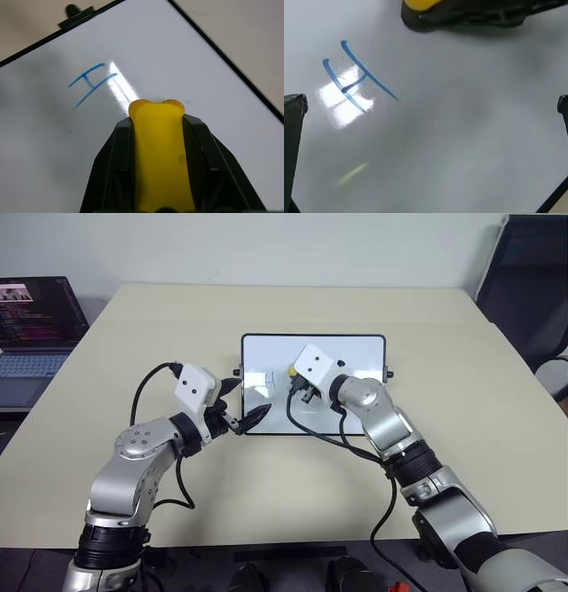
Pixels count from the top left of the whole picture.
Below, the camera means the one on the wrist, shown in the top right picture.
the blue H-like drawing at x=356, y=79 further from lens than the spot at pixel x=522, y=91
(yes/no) no
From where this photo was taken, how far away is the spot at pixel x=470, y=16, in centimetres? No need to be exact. 18 centimetres
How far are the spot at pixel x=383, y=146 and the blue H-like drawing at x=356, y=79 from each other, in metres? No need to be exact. 0.03 metres
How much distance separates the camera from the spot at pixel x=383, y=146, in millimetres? 174 millimetres
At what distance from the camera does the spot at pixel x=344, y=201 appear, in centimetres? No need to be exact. 16 centimetres
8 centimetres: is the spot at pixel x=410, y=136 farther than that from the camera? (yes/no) yes
